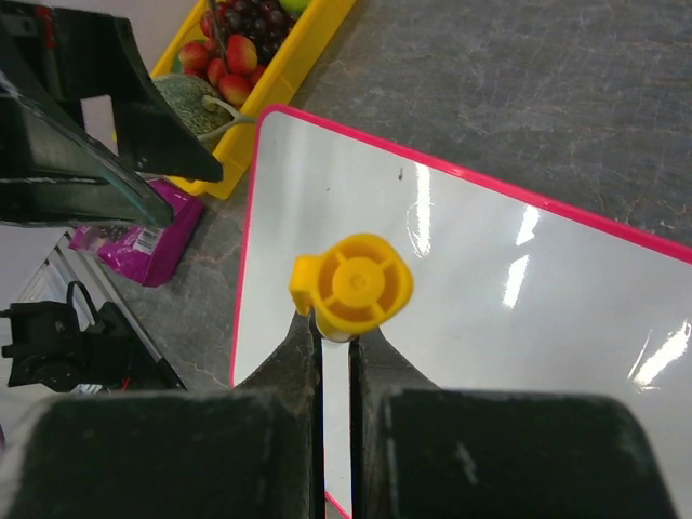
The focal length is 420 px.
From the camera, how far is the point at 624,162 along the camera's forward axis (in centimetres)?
36.0

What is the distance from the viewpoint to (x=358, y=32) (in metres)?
0.55

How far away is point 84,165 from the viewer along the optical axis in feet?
0.69

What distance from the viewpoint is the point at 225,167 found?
53.2 centimetres

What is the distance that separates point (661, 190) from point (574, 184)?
0.209 ft

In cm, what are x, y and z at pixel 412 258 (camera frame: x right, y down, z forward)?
(4.0, -0.1, 24.6)

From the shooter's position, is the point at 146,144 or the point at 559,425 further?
the point at 146,144

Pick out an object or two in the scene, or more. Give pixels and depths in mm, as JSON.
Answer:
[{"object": "purple packet", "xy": [135, 242], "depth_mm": 524}, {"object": "yellow end cap", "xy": [351, 283], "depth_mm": 67}]

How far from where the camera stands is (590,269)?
188 millimetres

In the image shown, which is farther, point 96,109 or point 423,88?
point 96,109

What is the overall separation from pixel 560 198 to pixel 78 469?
1.349 feet

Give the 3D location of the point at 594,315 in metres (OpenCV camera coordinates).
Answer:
(0.114, 0.025, 0.192)

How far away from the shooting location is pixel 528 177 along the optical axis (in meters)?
0.39

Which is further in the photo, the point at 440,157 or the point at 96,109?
the point at 96,109

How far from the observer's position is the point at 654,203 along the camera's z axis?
1.117 feet

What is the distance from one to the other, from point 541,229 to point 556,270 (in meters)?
0.02

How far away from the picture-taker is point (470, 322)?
231 millimetres

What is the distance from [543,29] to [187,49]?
0.43 meters
